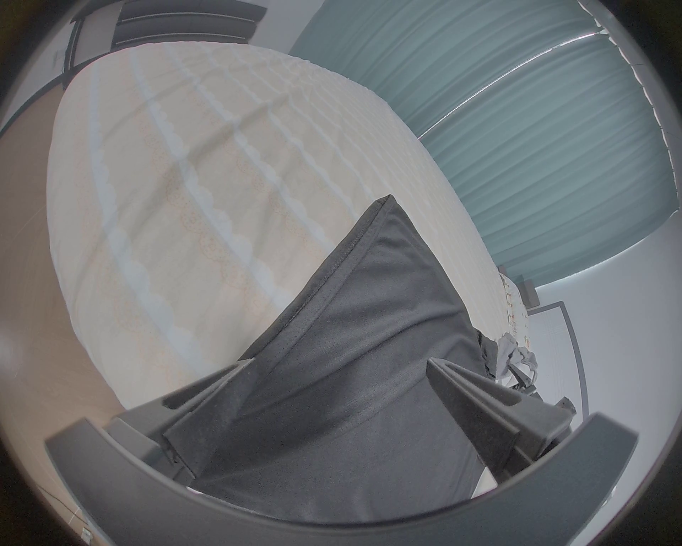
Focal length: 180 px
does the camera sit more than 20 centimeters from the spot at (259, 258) No
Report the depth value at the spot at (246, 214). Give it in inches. Somewhere near 5.9 inches.
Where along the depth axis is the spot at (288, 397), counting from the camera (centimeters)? Somewhere near 11.7 centimeters.
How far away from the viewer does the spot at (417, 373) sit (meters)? Looks like 0.207 meters.
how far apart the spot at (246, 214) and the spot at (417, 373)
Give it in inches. It's about 10.3 inches.
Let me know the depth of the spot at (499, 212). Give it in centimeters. 117.5 centimeters.
